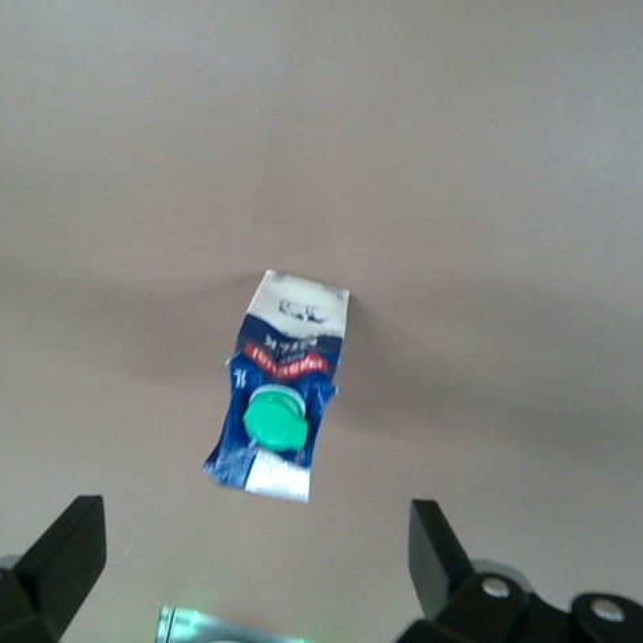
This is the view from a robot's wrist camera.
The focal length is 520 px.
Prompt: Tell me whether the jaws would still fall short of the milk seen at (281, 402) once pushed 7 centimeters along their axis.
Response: yes

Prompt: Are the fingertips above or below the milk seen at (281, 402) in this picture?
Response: below

